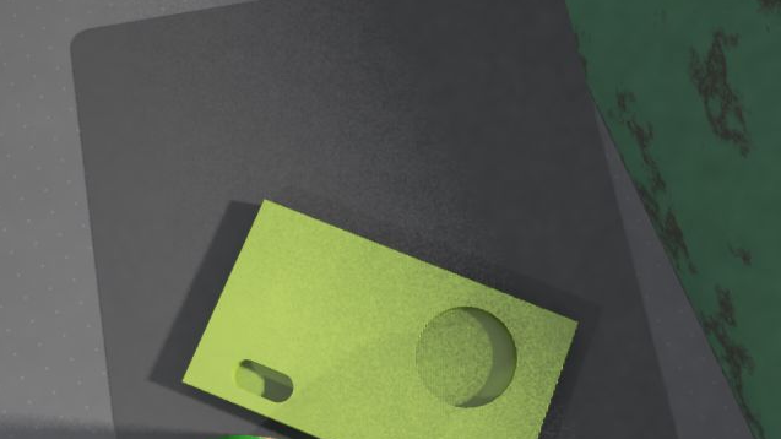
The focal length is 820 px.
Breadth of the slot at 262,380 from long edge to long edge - 1.5 centimeters
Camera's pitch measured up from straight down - 16 degrees
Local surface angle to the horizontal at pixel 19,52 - 0 degrees
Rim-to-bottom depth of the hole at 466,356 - 0.8 centimeters
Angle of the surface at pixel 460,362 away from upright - 90 degrees
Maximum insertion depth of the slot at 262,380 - 1.0 centimeters
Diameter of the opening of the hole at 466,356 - 5.2 centimeters
